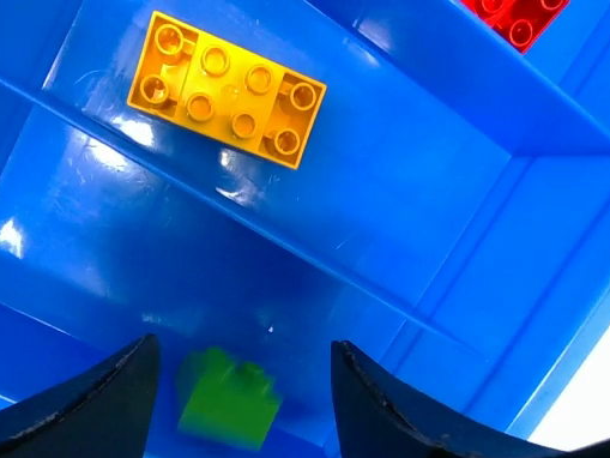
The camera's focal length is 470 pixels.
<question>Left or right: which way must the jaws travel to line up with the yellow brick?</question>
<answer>For the yellow brick, it's left.</answer>
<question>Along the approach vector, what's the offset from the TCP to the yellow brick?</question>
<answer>2.9 inches.</answer>
